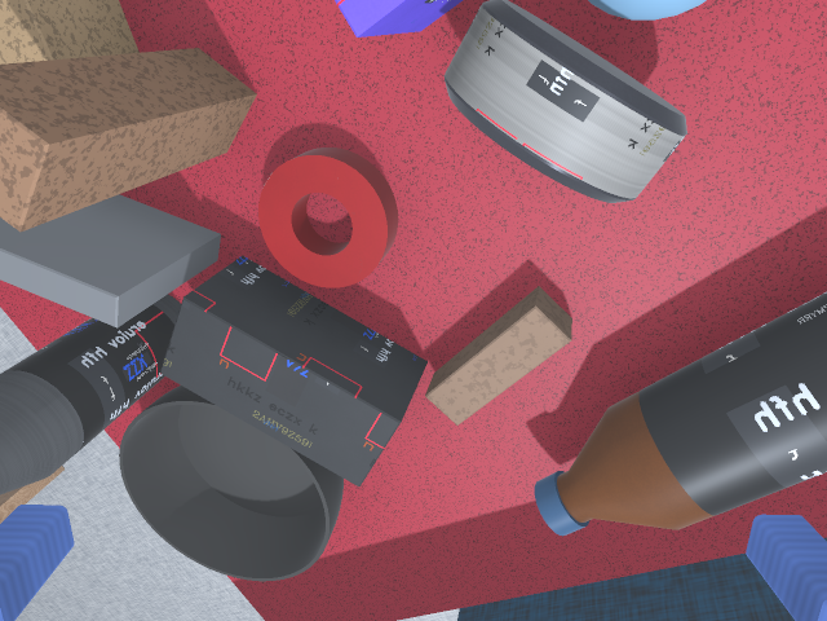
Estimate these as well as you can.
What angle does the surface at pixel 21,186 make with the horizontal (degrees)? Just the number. 0
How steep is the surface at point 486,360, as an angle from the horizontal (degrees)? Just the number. 0
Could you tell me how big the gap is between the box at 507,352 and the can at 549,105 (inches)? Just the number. 2.6
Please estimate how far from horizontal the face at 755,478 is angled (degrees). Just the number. 8
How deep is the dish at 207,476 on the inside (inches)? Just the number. 1.8
